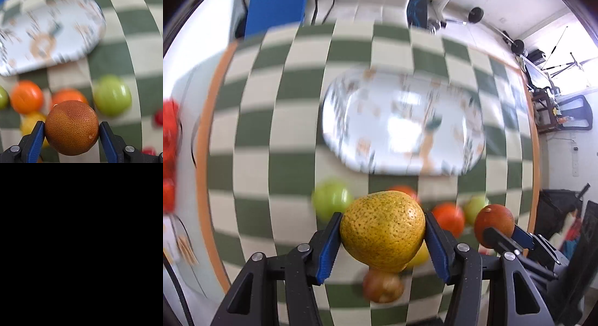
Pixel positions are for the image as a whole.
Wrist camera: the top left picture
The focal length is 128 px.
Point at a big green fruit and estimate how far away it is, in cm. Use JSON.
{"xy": [112, 95], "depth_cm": 16.4}
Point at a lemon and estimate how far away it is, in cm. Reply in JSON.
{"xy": [31, 122], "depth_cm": 18.9}
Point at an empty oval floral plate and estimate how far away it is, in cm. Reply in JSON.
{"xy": [48, 38], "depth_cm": 24.4}
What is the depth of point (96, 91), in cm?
18.2
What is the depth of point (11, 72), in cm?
24.4
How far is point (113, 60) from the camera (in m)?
0.211
